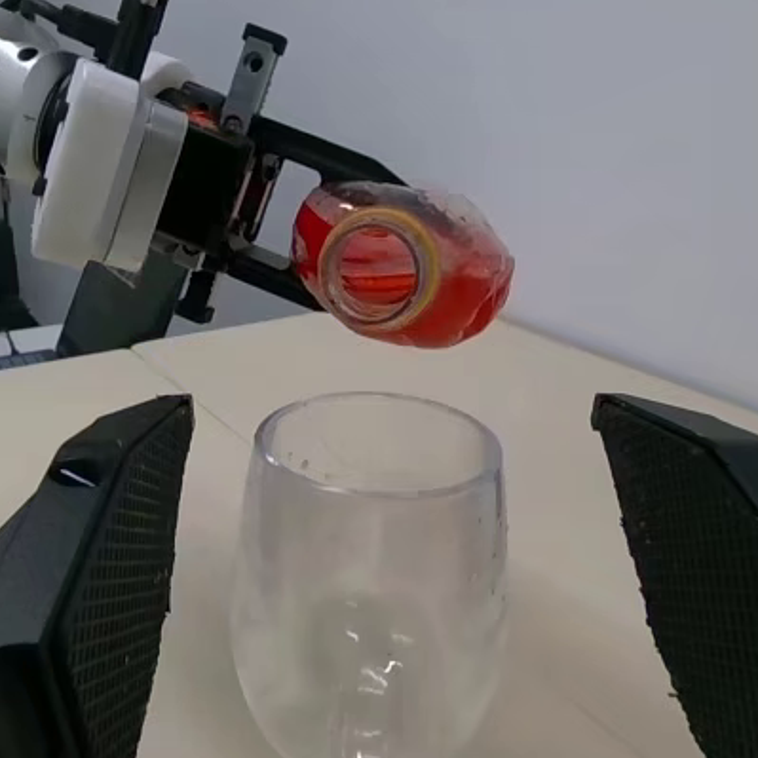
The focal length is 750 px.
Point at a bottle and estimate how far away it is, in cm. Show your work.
Pixel: (375, 251)
Opposite edges: (387, 340), (414, 188)
Span in the image = √((414 − 387)² + (340 − 188)²) = 154 px
True span ≈ 4.1 cm
Depth = focal length × true span ÷ span in the image = 750 × 4.1 ÷ 154 = 20.0 cm
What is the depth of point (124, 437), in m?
0.081
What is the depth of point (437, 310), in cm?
19.7
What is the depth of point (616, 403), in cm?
10.0
